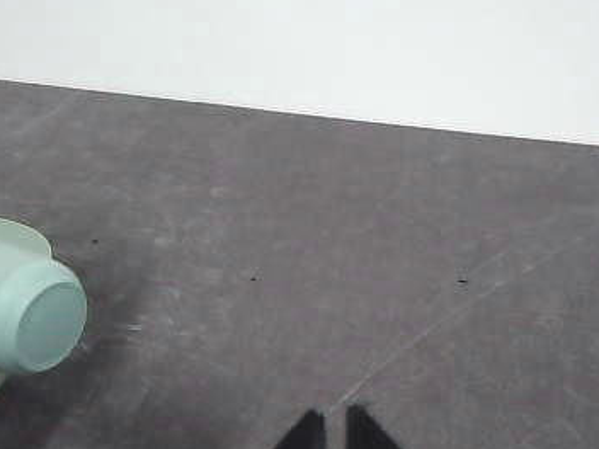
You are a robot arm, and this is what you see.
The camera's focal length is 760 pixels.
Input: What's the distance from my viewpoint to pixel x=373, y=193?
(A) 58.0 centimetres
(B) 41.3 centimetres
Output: A
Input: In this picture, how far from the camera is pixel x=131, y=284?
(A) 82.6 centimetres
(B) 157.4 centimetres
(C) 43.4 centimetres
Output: C
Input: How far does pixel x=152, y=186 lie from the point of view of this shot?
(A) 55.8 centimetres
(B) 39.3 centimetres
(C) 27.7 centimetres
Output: A
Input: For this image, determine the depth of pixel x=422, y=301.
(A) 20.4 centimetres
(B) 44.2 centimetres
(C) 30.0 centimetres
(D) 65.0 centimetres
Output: B
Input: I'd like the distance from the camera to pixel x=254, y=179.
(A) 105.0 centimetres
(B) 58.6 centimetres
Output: B
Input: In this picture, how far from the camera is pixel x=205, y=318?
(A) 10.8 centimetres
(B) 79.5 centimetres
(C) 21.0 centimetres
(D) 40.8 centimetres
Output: D
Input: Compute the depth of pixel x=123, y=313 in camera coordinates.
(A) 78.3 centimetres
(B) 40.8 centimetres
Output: B
